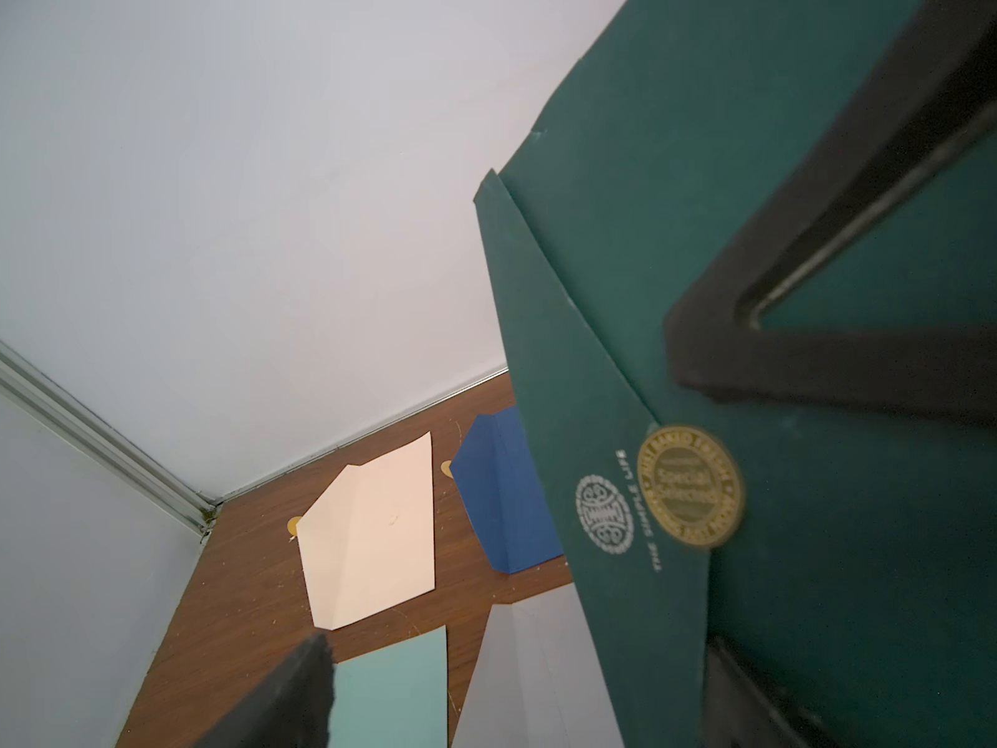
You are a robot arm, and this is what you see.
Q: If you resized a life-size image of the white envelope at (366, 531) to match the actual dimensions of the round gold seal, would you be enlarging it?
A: no
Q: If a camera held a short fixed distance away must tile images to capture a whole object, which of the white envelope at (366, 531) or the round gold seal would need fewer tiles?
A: the round gold seal
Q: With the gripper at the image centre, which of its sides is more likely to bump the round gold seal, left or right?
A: right
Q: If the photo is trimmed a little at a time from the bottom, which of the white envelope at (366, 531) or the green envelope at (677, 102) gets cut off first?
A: the white envelope
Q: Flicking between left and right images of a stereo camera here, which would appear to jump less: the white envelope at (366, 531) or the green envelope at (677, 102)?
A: the white envelope
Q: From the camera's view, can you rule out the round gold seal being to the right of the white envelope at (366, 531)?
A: no
